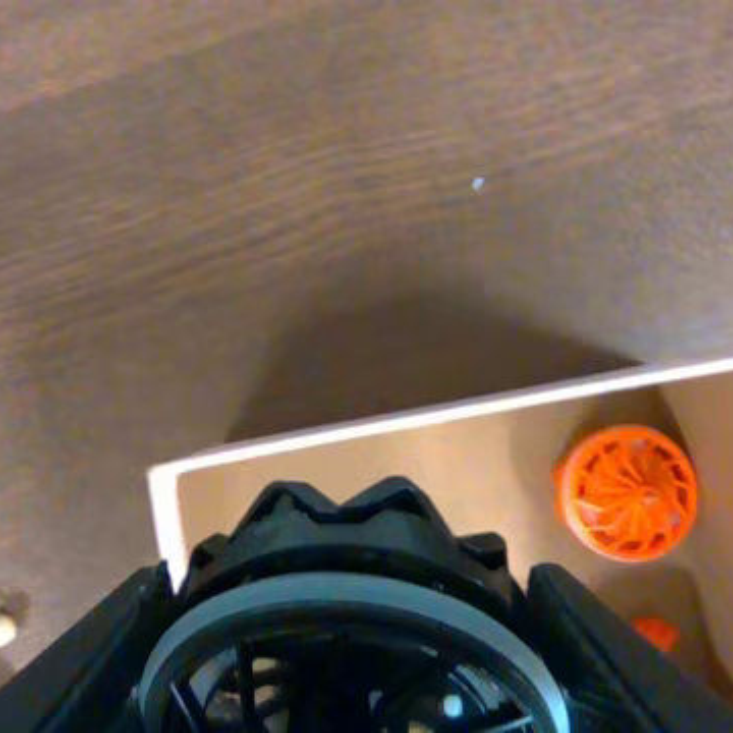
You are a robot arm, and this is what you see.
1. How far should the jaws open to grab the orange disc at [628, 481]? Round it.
About 5 centimetres across.
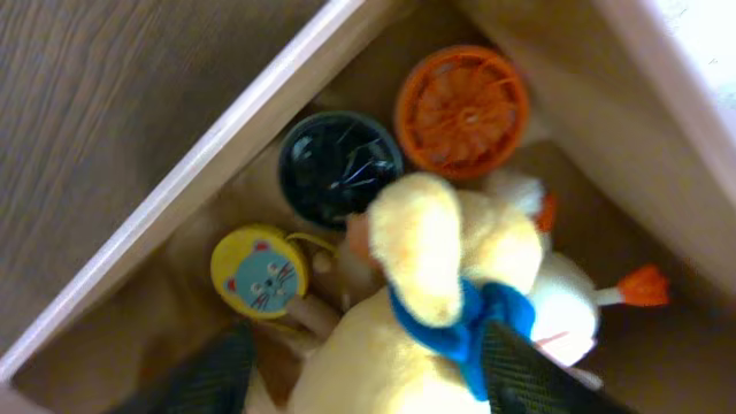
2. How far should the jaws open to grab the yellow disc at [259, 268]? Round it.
About 4 centimetres across.
